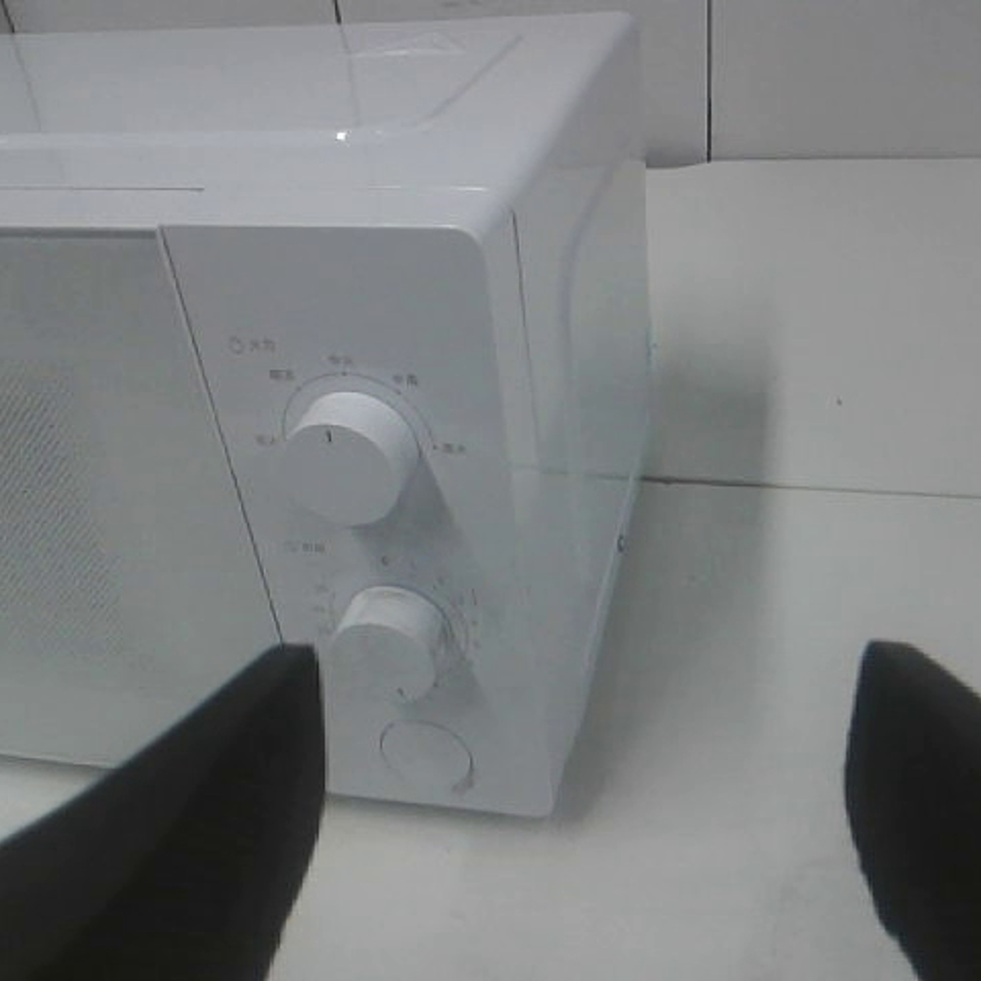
1. Which side should the microwave at x=287, y=297 be moved toward, right or left in this photo, to come in line with the gripper?
right
2. If the camera-carrying gripper advances 20 inches, do the fingertips stop short of the point even with the microwave at x=287, y=297?
no
3. What should the robot do to move the microwave at x=287, y=297 to where the round button at x=350, y=458 is? Give the distances along the camera's left/right, up/down and forward/back. (Unit: inches)
0.6 right, 1.8 down and 0.2 forward
